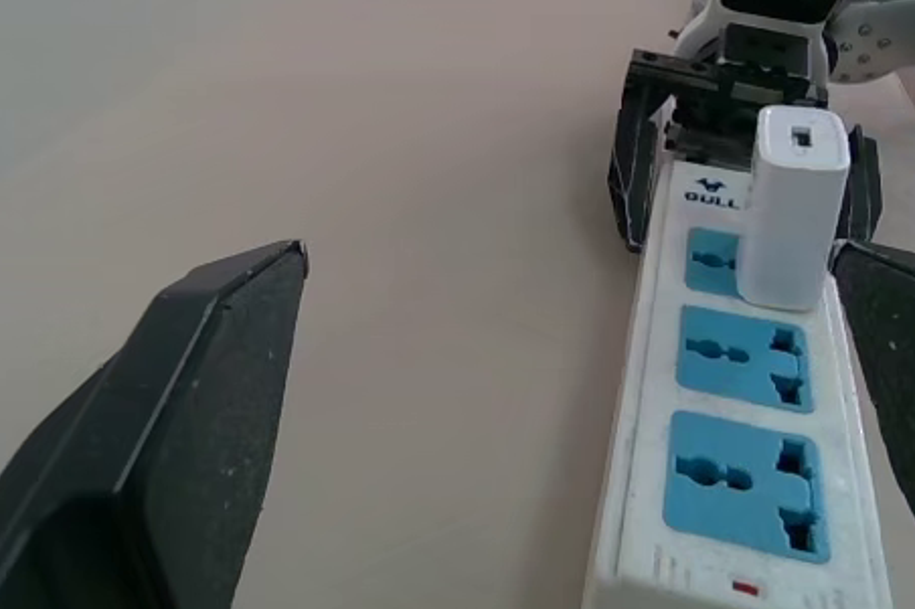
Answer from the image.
Input: Counting pixel rows from the top of the image, which of the charger or the strip has the lower row index?
Output: The charger
Input: If the image centre were the origin and the x-axis pointed left, would the charger's x value be negative or positive?
Output: Negative
Input: After rotating the image 180 degrees, would the strip be shown lower than the charger?
Output: No
